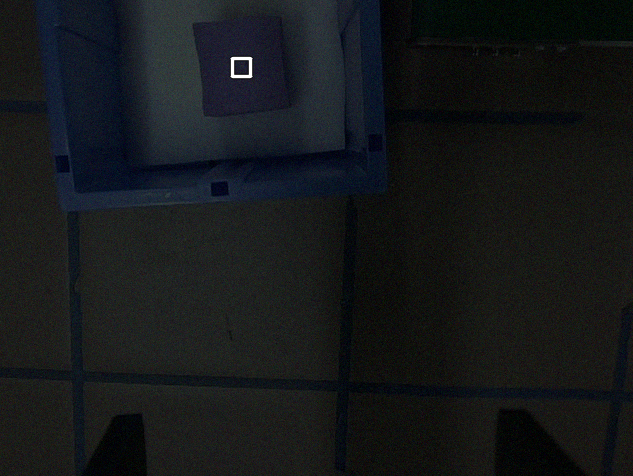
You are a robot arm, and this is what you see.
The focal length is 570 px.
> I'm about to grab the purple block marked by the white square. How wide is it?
approx. 56 mm
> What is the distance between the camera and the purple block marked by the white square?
approx. 383 mm
